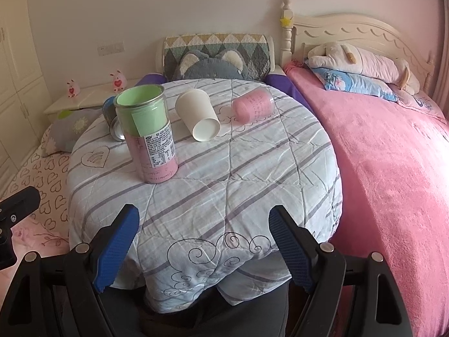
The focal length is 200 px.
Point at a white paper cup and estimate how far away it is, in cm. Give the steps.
Location: (193, 106)
Edges: (183, 121), (213, 109)
Size in the image = √((213 - 183)² + (121 - 109)²) = 32 px
Real size ≈ 5.8 cm
Distance = focal length · real size / size in the image = 200 · 5.8 / 32 = 36.2 cm
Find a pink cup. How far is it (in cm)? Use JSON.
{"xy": [254, 105], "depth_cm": 36.6}
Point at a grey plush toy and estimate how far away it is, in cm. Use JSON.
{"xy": [196, 64], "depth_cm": 103.9}
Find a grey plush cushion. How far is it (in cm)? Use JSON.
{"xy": [65, 131], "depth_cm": 107.8}
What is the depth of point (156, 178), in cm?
28.6
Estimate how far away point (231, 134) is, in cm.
37.7
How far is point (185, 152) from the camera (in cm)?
34.3
